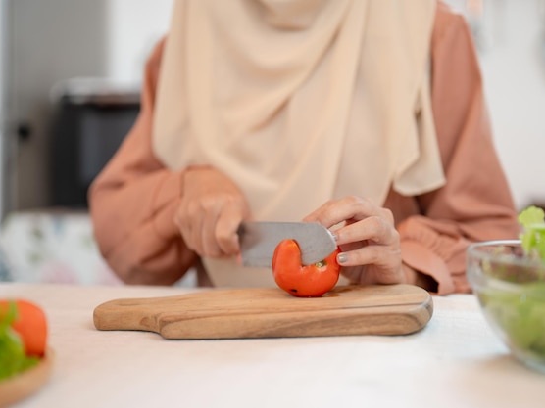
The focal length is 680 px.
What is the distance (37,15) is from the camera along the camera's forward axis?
2761 millimetres

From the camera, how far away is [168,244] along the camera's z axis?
1161 mm

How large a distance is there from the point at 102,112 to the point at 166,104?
1489 mm

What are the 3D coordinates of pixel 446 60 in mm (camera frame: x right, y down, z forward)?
(282, -234, 1091)

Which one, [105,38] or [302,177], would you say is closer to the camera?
[302,177]

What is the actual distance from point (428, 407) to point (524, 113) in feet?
7.95

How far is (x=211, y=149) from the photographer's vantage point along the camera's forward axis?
3.78ft

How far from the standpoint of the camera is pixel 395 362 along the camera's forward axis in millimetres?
604

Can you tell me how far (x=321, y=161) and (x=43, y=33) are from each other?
209 centimetres

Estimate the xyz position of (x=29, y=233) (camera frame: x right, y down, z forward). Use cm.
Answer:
(-87, 11, 244)

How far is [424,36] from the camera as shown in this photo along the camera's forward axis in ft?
3.52

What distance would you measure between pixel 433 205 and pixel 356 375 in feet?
1.89

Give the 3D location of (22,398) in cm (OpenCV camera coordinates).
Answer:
(-19, 15, 51)

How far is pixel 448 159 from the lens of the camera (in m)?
1.12

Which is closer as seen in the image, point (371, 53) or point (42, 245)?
point (371, 53)

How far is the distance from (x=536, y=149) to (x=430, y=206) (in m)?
1.80

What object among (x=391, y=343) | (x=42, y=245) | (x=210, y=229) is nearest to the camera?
(x=391, y=343)

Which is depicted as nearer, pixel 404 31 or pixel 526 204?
pixel 404 31

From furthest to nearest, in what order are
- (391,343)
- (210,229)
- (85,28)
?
1. (85,28)
2. (210,229)
3. (391,343)

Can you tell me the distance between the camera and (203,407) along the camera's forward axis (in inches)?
19.7

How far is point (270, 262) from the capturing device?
0.92 m

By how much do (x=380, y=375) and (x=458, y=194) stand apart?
57cm

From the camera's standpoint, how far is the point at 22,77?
273cm
